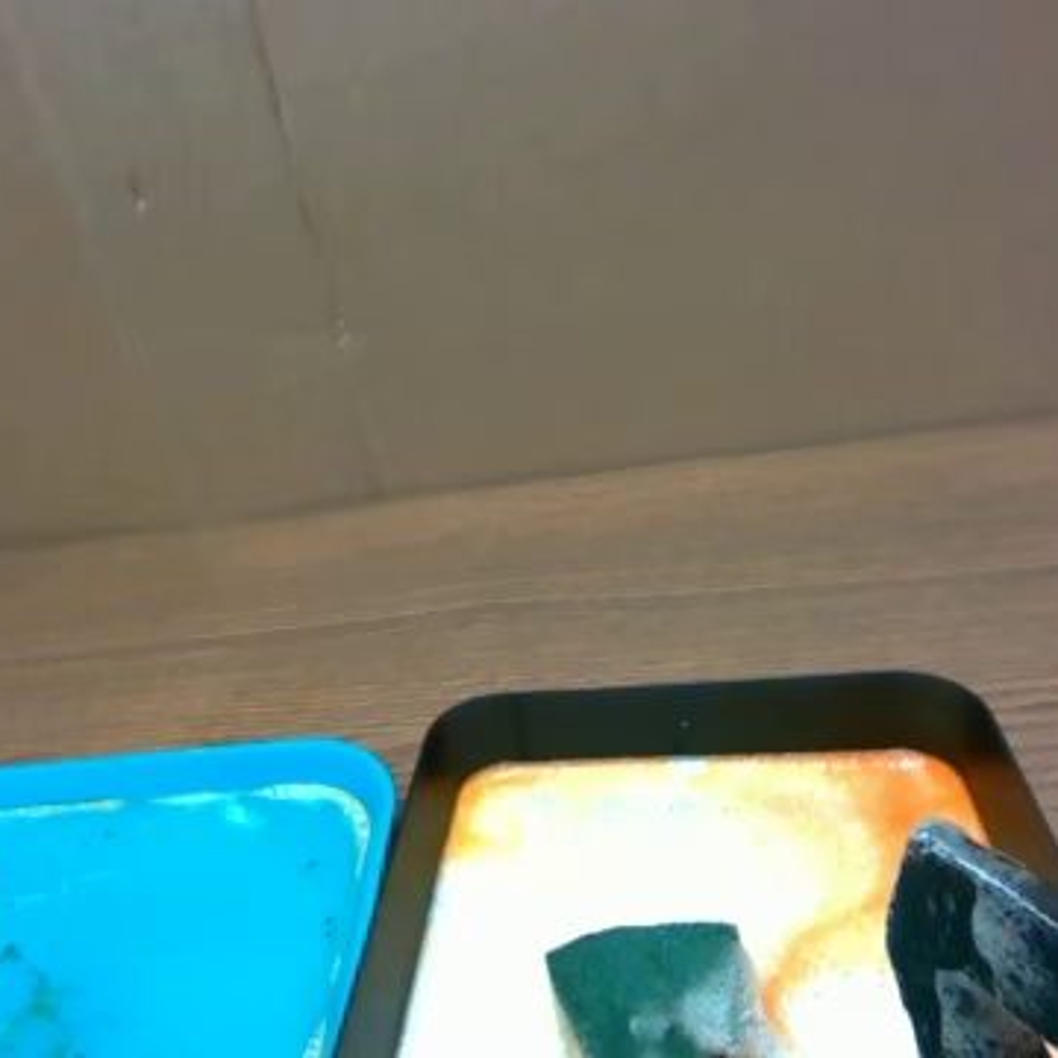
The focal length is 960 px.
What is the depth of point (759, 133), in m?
0.518
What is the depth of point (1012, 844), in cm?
27.4
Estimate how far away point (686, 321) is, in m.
0.573
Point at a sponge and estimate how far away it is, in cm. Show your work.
Position in the image: (656, 985)
Endpoints: (553, 990), (756, 990)
Apparent span = 756 − 553 = 203 px
True span ≈ 5.2 cm
Distance from the camera = focal length × true span / apparent span = 960 × 5.2 / 203 = 24.6 cm
